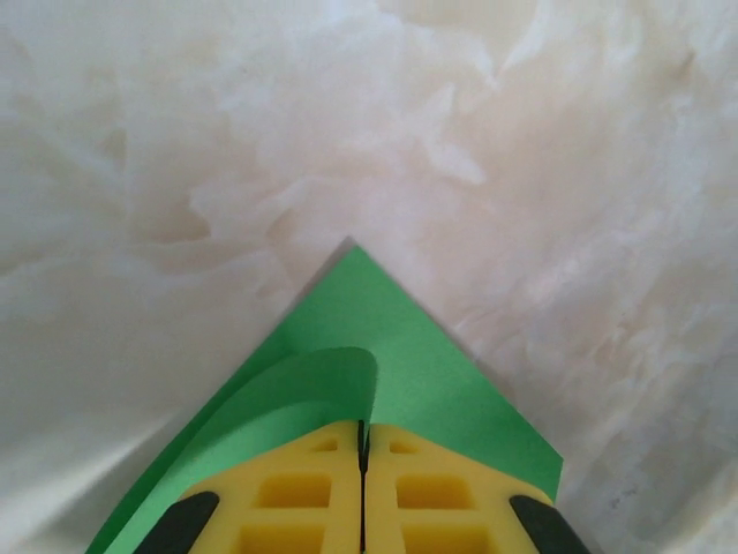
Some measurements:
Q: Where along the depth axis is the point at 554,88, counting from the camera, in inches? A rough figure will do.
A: Estimated at 5 inches.
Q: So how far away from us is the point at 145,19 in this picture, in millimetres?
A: That's 82 millimetres.
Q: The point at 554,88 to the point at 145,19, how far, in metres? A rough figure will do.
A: It's about 0.10 metres.
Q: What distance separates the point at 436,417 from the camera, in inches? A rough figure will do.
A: 5 inches from the camera.
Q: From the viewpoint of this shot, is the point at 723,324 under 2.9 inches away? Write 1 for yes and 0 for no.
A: 0
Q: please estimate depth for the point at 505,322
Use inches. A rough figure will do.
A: I'd say 5 inches.
